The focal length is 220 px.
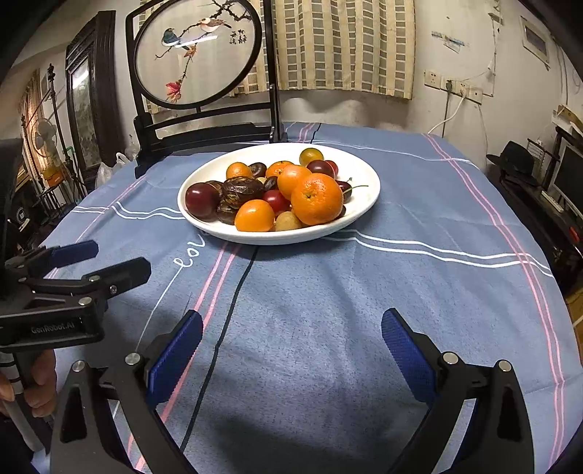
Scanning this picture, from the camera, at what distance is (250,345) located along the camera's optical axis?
147mm

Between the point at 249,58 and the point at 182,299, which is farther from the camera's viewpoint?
the point at 249,58

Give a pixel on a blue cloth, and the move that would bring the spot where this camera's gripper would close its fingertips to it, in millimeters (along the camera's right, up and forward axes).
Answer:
[419, 291], offset (109, -1, 42)

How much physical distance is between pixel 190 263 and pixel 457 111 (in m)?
1.254

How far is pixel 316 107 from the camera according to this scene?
92.6 cm

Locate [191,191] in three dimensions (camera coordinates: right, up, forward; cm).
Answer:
(-10.9, 6.1, 21.8)

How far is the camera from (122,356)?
132 mm

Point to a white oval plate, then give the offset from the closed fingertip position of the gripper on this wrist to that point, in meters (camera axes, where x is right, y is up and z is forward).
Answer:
(360, 171), offset (0.093, 0.144, 0.160)

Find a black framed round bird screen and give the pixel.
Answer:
[198,54]

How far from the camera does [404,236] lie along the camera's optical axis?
222 millimetres

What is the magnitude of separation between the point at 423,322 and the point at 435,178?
29.0cm

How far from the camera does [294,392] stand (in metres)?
0.121

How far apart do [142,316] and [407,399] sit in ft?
0.723

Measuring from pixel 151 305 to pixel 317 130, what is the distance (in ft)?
1.753

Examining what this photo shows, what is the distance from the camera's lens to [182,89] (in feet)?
1.142

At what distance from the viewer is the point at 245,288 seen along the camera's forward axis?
0.184m

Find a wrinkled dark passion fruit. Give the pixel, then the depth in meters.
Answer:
(242, 187), 0.216 meters

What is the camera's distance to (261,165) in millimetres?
294

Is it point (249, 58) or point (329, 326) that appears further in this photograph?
point (249, 58)

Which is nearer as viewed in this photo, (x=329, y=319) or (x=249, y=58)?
(x=329, y=319)

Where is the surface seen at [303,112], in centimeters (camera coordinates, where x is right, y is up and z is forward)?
(5.5, 66.7, 95.7)
